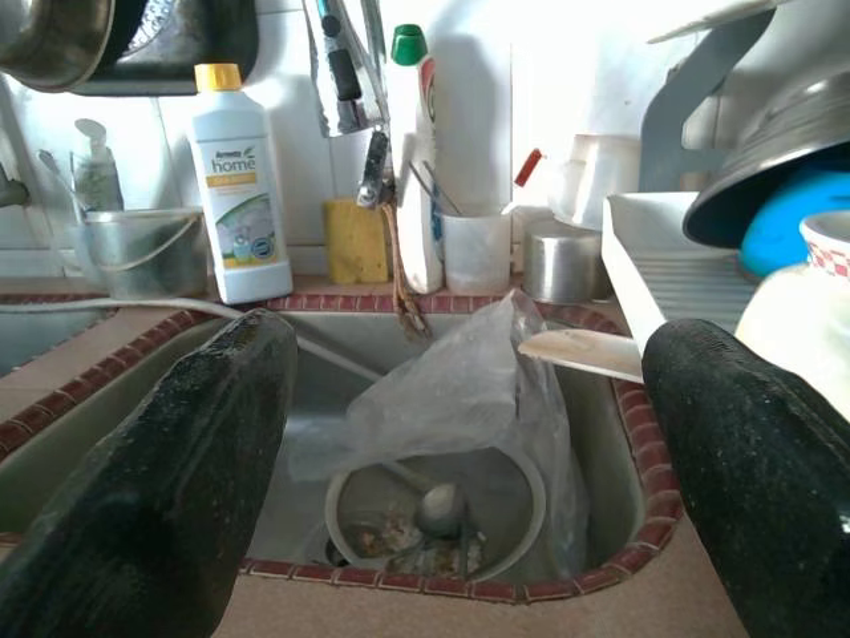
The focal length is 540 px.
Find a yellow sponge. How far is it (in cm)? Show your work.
Location: (355, 238)
Edge pixels: (352, 201), (359, 283)
Size in pixels = sqrt((359 - 352)^2 + (283 - 201)^2) = 82 px
Actual size ≈ 8.7 cm
Distance = focal length * actual size / size in pixels = 540 * 8.7 / 82 = 57.3 cm
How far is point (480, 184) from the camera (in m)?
0.555
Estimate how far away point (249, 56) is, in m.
0.536
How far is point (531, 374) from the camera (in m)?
0.415
